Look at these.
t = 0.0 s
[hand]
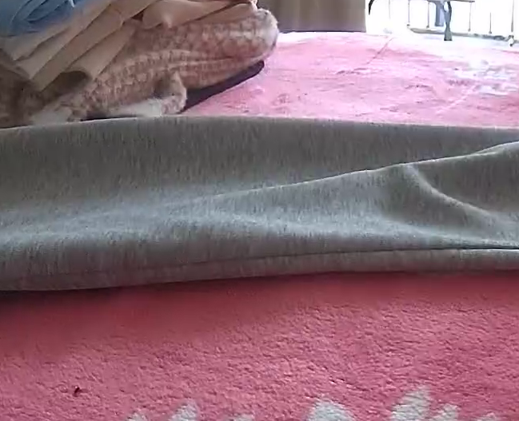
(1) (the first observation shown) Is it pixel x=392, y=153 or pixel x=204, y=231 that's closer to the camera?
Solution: pixel x=204, y=231
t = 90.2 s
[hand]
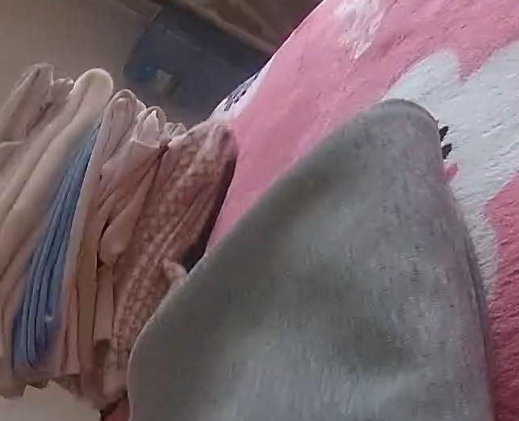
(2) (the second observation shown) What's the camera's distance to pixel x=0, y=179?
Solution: 0.585m
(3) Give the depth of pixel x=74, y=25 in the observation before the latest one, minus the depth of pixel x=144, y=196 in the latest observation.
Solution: -0.172m
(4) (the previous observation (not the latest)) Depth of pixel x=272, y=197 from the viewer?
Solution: 0.270m
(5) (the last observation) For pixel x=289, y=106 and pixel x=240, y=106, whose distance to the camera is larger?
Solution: pixel x=240, y=106
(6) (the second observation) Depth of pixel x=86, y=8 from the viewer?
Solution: 1.924m
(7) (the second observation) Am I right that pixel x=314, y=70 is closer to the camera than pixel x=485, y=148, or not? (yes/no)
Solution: no
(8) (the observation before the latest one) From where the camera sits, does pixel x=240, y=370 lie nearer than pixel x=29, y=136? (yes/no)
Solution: yes
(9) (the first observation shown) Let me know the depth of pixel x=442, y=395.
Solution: 0.164m
